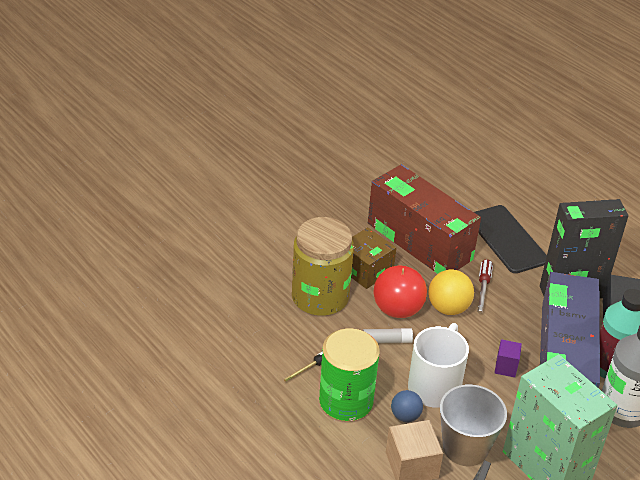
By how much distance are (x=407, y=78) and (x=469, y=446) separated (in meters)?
0.901

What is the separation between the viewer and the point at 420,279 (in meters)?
1.656

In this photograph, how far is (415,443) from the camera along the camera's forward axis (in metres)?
1.446

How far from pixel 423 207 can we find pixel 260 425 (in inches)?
17.06

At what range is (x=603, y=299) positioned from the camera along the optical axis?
1724 millimetres

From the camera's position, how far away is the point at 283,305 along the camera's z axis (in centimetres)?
169.3

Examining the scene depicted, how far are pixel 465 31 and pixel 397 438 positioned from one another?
108.5cm

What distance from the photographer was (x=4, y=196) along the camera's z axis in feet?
6.057

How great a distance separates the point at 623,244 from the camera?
6.001 feet

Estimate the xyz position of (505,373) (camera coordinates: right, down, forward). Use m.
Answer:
(0.260, 0.187, 1.606)

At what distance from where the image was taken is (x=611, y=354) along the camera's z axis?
1582 mm

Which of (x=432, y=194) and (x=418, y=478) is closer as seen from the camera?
(x=418, y=478)

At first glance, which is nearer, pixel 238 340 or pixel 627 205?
pixel 238 340

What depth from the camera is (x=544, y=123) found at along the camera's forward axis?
6.771 feet

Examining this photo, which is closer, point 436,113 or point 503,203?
point 503,203

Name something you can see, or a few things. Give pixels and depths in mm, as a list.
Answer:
- box [572, 323]: 1598 mm

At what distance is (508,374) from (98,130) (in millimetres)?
842

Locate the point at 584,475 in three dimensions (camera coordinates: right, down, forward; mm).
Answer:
(336, 299, 1455)
